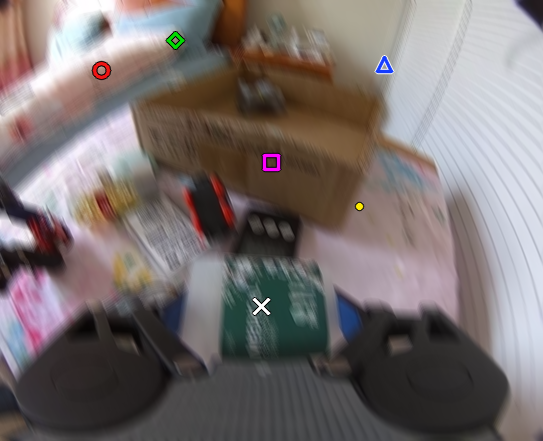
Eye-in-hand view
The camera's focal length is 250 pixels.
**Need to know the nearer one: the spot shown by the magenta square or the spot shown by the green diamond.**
the spot shown by the magenta square

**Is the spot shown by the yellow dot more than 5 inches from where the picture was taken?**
yep

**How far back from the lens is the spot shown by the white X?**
4.5 inches

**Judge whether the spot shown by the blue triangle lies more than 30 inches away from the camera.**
yep

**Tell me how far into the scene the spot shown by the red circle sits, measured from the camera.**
23.3 inches

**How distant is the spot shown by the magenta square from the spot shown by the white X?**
5.2 inches

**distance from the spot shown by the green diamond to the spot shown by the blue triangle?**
44.0 inches

